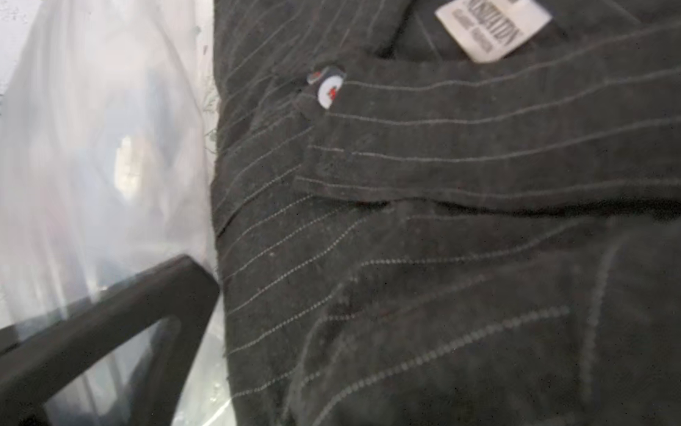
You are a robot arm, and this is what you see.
Which is further off, pixel (465, 173) or pixel (636, 136)? pixel (465, 173)
Checking: how far is pixel (173, 379) from my camera right now? (Unit: centimetres) Round it. Leave out the unit. 12
what depth is pixel (505, 88) at
(Unit: centimetres) Round it. Leave out the unit. 13
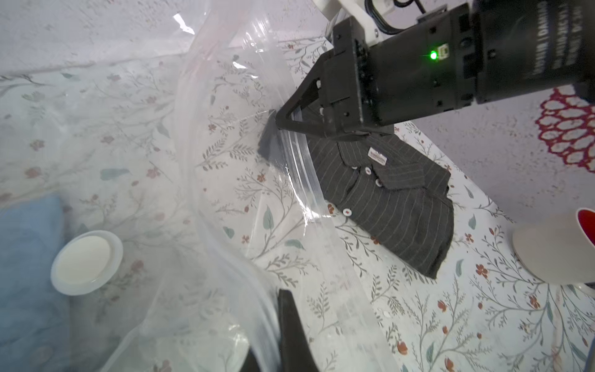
Which is further off, pixel (293, 21) or pixel (366, 257)? pixel (293, 21)
Checking: how far is pixel (160, 15) from my camera right now? (Unit: centimetres) Round it. Leave out the unit. 36
what depth is pixel (75, 171) at
(Unit: centimetres) Round it. Leave out the unit. 25
